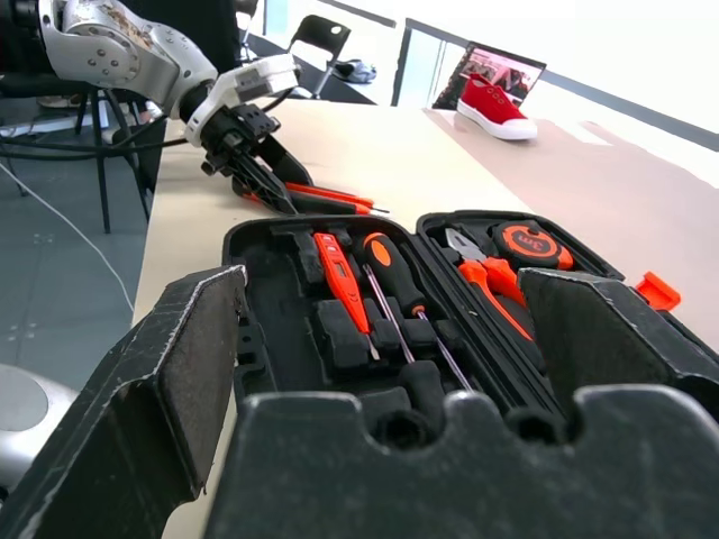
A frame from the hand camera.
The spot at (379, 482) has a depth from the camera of 4.4 cm.
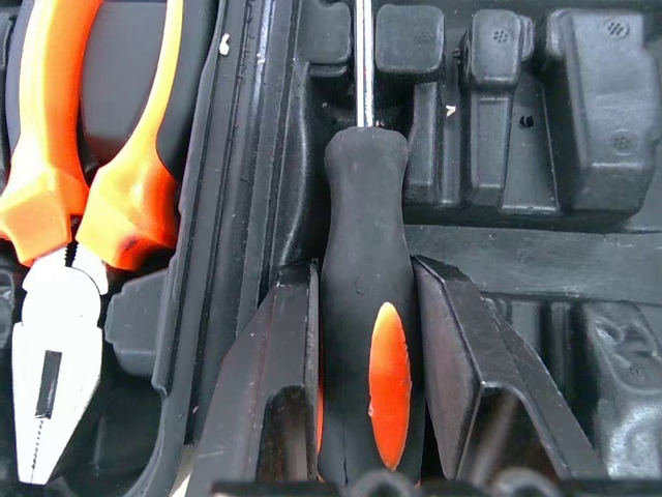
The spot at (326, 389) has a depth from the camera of 7.8 cm.
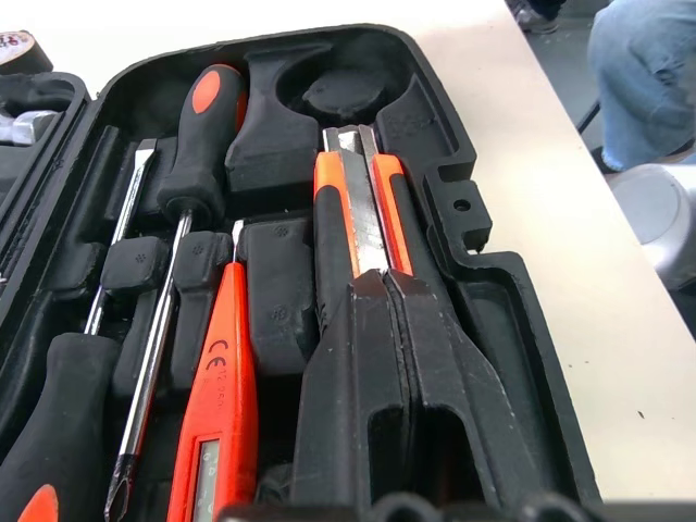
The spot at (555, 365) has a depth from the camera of 8.8 cm.
